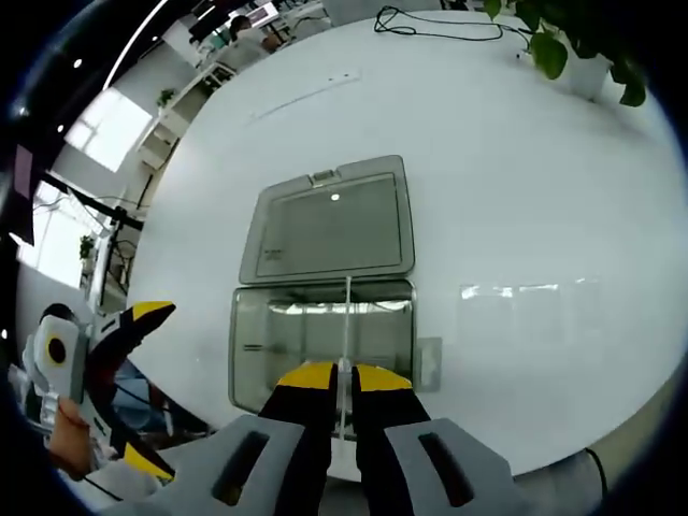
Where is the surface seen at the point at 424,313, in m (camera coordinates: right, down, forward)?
(0.065, 0.041, 0.177)

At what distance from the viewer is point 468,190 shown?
19.0cm

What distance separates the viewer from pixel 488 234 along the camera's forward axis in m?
0.172

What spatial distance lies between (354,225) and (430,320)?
4.09 inches

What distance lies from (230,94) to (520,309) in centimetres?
98.2

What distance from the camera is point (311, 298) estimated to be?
0.208 meters

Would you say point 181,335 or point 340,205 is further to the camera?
point 181,335

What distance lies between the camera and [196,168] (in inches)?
17.53

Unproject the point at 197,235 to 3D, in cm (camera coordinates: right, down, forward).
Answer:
(-26.0, -4.8, 33.9)

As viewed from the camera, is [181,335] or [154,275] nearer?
[181,335]

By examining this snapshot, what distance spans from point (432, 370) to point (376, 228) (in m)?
0.117

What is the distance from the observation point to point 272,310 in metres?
0.230

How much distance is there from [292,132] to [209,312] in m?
0.302

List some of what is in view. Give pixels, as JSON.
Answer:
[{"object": "clear divider", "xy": [346, 324]}]

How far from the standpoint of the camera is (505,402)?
12.5cm

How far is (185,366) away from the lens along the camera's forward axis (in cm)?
26.9

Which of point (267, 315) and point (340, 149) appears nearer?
point (267, 315)

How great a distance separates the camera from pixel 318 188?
225 mm
